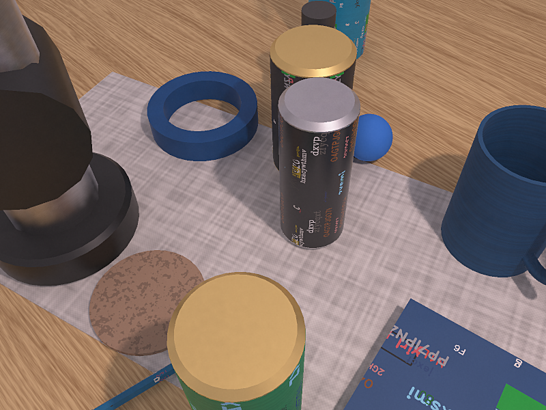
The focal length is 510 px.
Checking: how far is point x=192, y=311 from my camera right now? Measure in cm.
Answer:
24.4
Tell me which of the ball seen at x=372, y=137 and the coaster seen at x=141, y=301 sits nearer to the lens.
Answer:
coaster
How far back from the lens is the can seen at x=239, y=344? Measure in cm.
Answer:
23.3
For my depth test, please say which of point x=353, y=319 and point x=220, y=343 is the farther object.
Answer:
point x=353, y=319
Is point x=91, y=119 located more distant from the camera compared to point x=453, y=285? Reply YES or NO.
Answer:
YES
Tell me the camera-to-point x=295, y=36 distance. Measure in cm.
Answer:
39.0
